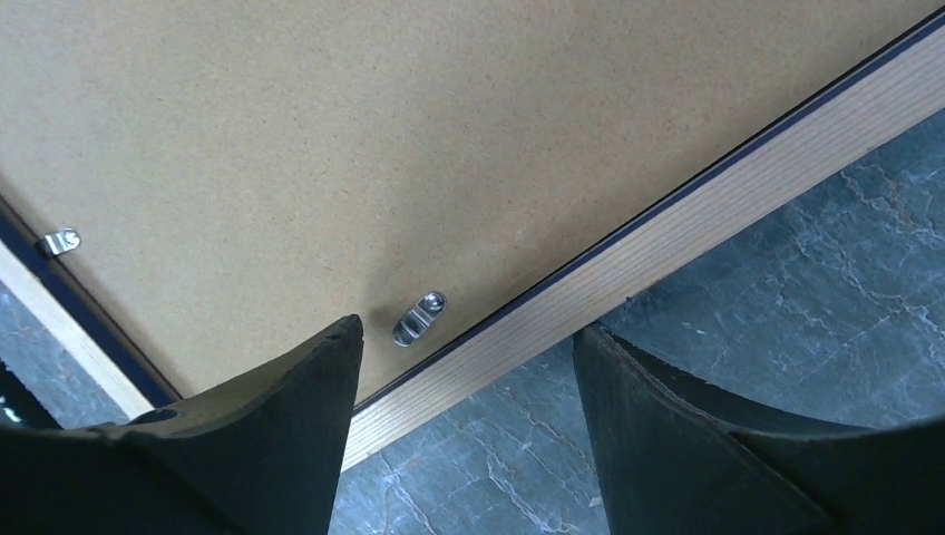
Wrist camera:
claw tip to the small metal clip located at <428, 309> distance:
0.014 metres
